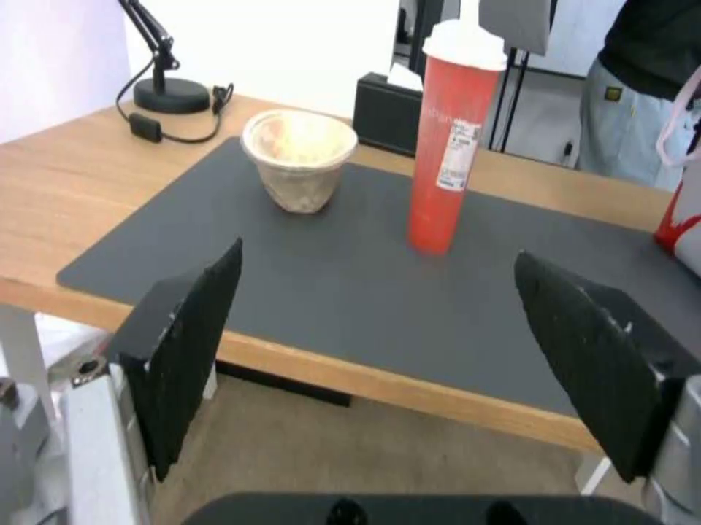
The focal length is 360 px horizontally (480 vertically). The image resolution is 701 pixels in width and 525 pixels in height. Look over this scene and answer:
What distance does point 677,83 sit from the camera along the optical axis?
1.036 m

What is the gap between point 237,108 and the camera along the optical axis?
0.808 m

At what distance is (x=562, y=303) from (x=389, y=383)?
0.199 m

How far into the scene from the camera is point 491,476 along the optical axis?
1248mm

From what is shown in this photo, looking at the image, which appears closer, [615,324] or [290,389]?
[615,324]

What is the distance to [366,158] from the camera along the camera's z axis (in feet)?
2.236

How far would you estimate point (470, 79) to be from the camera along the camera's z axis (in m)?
0.352

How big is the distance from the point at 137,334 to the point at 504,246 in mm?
481

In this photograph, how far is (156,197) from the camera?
43.7 centimetres

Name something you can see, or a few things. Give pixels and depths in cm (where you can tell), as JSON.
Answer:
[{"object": "cup", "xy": [452, 138], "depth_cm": 37.8}, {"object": "bowl", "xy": [299, 156]}]

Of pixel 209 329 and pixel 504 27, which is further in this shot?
pixel 504 27

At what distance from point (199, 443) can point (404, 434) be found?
0.716 metres

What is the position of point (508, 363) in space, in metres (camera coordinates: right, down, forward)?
(0.140, 0.067, 0.317)

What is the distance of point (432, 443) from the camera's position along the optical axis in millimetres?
1307

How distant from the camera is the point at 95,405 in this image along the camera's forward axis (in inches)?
2.62

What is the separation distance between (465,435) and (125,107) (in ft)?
4.307

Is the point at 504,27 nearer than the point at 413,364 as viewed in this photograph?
No

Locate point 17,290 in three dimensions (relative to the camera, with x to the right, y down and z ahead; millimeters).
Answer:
(-293, 19, 309)
